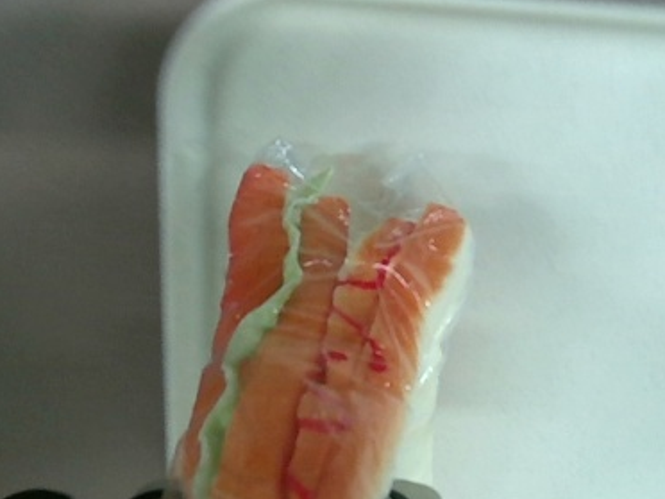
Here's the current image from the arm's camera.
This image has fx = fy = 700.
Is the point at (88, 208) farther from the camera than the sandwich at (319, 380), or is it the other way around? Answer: point at (88, 208)
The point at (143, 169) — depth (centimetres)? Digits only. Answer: 20.7
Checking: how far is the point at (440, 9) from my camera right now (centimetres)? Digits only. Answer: 18.2
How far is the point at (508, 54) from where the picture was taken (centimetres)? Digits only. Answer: 18.4
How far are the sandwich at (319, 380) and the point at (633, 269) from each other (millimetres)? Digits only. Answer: 124
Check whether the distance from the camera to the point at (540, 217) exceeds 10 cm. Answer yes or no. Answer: Yes
